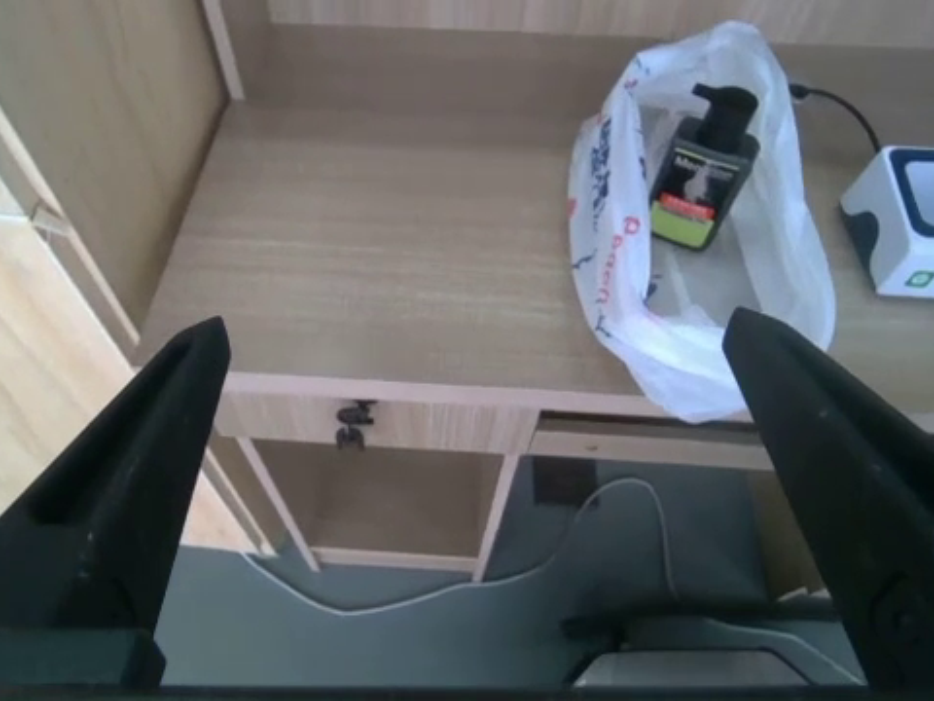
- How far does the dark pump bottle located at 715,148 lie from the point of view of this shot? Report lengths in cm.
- 47.7 centimetres.
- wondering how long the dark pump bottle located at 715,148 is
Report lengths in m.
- 0.128 metres.
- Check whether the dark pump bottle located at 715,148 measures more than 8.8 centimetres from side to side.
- No.
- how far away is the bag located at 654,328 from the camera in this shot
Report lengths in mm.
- 409 millimetres.
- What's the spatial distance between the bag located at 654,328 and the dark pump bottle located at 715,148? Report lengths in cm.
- 16.8 centimetres.
